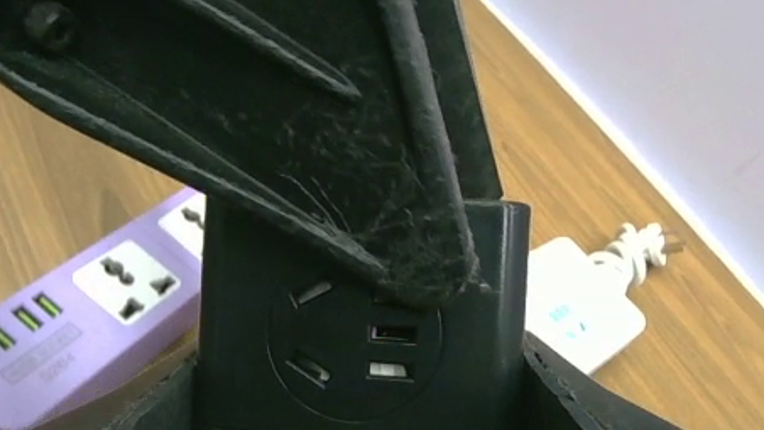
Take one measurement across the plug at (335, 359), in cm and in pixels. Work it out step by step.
Actual size ≈ 5.7 cm
Edge pixels: (200, 352), (520, 370)
Size in the image = √((520 − 200)² + (370 − 352)²) = 321 px
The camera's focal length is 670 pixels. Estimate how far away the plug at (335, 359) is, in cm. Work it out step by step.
Distance from the camera = focal length × actual size ÷ size in the image = 670 × 5.7 ÷ 321 = 11.9 cm
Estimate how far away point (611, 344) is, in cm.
38.8
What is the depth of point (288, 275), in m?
0.117
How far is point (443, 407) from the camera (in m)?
0.115
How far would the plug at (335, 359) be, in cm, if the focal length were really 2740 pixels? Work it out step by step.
Distance from the camera = focal length × actual size ÷ size in the image = 2740 × 5.7 ÷ 321 = 48.7 cm
